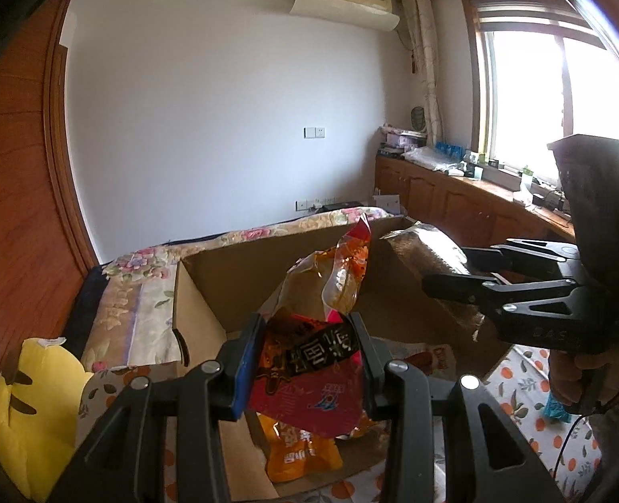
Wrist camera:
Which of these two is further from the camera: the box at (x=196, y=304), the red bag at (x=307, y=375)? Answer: the box
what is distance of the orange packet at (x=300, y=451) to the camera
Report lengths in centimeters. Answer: ~16.0 centimeters
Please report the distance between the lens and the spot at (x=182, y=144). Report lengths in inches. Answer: ~57.7 inches
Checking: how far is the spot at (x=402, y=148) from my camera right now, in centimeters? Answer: ~178.6 centimeters
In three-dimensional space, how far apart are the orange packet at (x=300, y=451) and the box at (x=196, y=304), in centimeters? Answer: ~17.5 centimeters
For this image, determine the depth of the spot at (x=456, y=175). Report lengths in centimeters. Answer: ~136.9 centimeters
